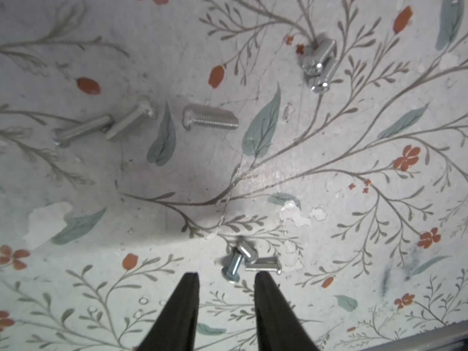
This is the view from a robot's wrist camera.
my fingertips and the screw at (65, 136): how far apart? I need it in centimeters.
The fingertips are 9.2 cm from the screw at (65, 136).
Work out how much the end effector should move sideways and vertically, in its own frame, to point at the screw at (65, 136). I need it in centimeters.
The in-plane displacement from the gripper axis to the screw at (65, 136) amounts to 6.7 cm left and 6.1 cm up.
